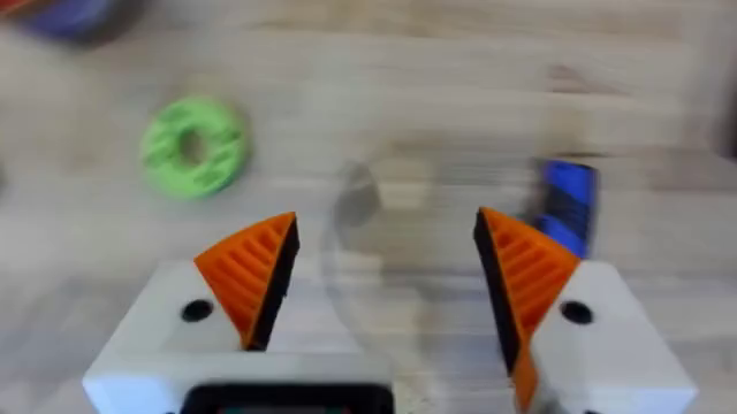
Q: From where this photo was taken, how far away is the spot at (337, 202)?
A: The depth is 408mm.
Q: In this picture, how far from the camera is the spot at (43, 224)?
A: Roughly 413mm.
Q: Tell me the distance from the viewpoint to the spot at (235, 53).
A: Approximately 404mm.
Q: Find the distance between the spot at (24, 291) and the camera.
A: Somewhere near 416mm.
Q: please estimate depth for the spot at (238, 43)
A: It's about 403mm away.
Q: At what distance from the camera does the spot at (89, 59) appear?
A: 407mm, roughly.
